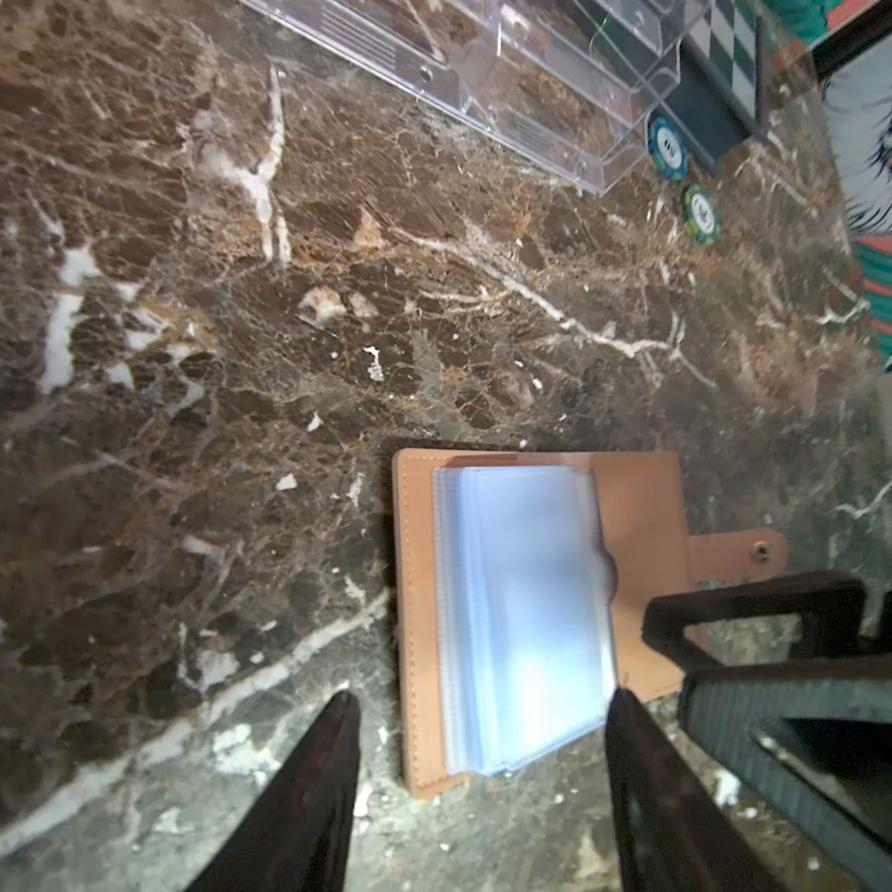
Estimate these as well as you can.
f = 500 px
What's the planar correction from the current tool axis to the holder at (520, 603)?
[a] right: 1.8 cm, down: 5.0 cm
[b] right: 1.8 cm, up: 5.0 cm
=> a
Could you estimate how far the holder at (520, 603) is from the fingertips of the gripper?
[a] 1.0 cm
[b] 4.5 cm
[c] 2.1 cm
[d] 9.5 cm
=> d
